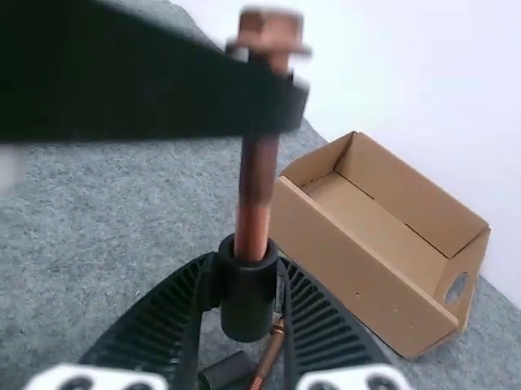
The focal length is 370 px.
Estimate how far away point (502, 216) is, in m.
0.43
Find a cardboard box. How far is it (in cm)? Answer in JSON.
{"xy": [377, 231], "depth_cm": 43.3}
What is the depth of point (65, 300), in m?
0.25
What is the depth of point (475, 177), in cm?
44.1
